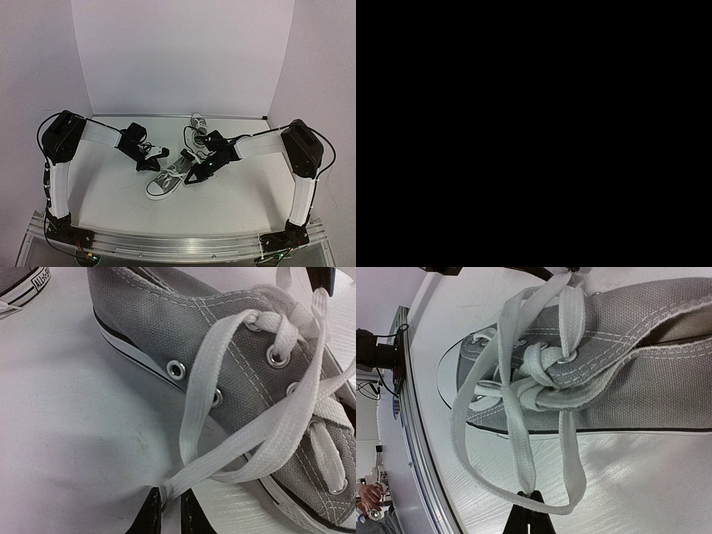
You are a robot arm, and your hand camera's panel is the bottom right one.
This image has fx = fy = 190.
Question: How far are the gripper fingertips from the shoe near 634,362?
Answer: Roughly 8.2 cm.

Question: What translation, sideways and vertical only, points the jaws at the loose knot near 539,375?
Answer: Right by 0.2 cm, up by 6.3 cm.

